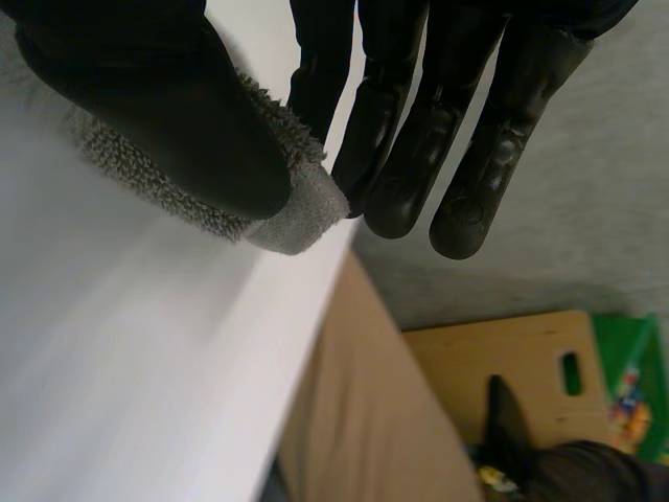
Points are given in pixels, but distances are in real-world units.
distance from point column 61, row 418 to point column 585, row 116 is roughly 0.827 meters
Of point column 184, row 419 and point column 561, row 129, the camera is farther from point column 561, row 129.
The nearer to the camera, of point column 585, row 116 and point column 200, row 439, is point column 200, row 439.
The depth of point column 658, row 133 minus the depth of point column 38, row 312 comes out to 0.383 meters.
